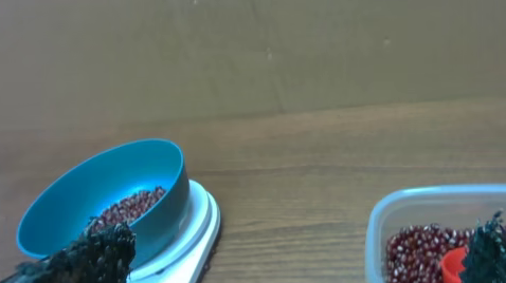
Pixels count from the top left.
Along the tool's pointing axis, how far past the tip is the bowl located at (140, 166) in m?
Around 0.299 m.
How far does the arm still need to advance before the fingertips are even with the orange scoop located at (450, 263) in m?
Around 0.129 m.
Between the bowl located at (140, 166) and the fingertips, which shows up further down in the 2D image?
The fingertips.
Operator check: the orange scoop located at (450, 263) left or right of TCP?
Right.
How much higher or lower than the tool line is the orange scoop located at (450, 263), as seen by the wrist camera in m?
0.148 m down.
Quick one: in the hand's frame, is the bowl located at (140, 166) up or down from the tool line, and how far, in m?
0.167 m down.
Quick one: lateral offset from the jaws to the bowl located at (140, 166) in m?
0.210 m left.
